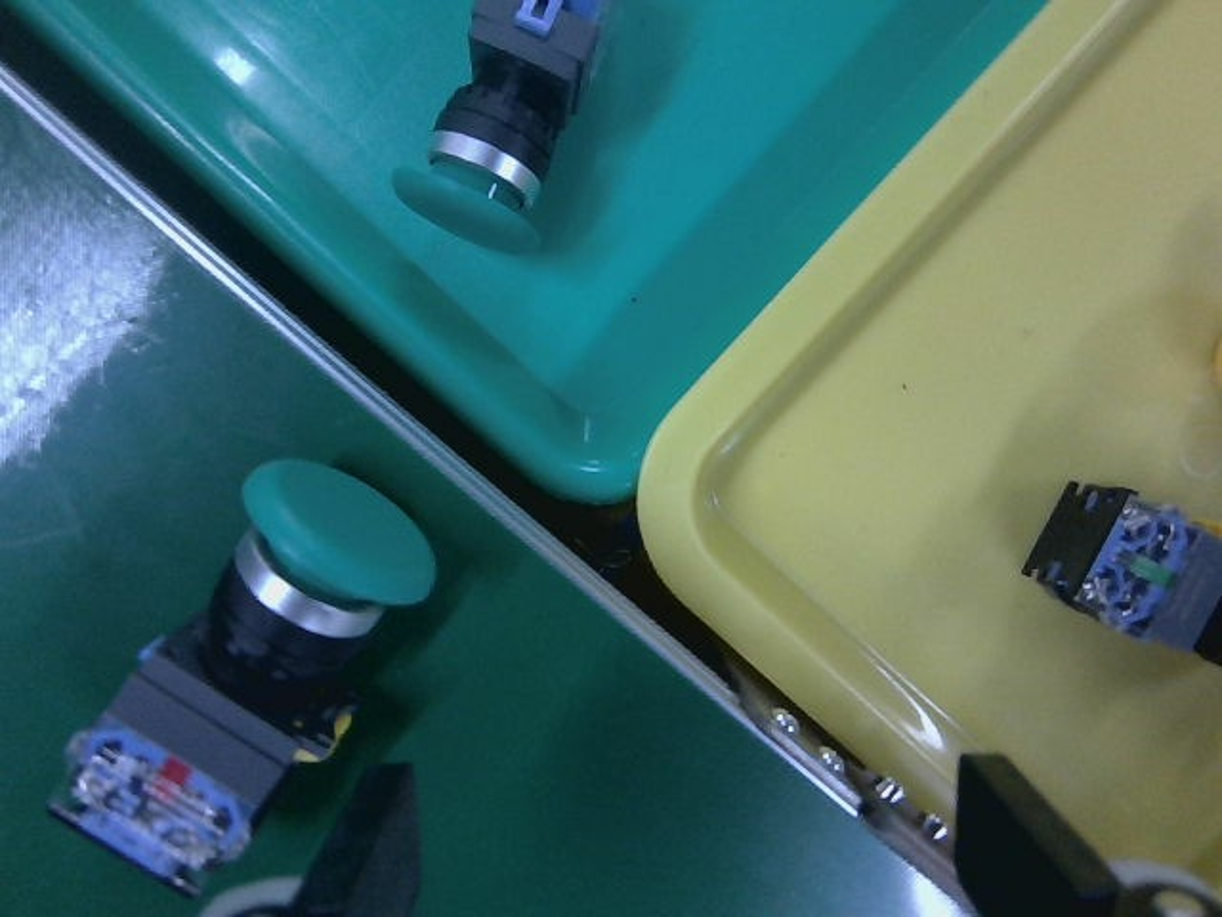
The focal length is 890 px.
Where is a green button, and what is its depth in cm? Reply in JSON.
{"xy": [346, 545], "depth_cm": 16.5}
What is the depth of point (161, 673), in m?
0.161
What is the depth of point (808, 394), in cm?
25.7
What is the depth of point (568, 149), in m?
0.248
